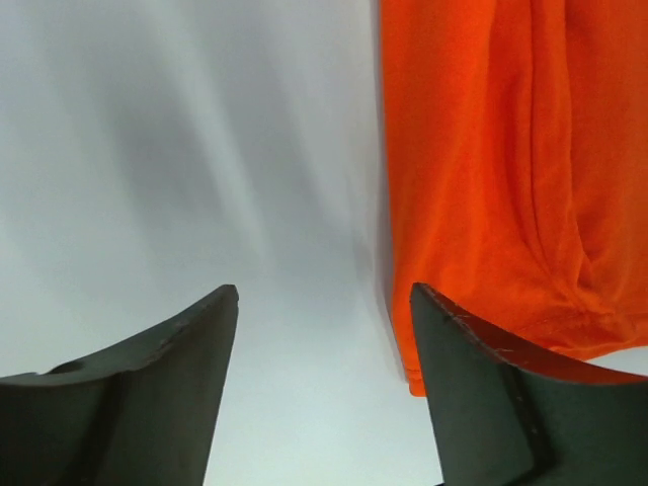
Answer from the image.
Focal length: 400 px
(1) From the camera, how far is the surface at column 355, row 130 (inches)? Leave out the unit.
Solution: 6.4
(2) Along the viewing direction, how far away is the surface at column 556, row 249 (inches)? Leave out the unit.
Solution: 6.8
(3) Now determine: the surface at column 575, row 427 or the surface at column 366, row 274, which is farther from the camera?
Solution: surface at column 366, row 274
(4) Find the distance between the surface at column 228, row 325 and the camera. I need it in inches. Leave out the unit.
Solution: 5.6
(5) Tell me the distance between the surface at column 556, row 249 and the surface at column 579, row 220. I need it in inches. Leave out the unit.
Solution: 0.8
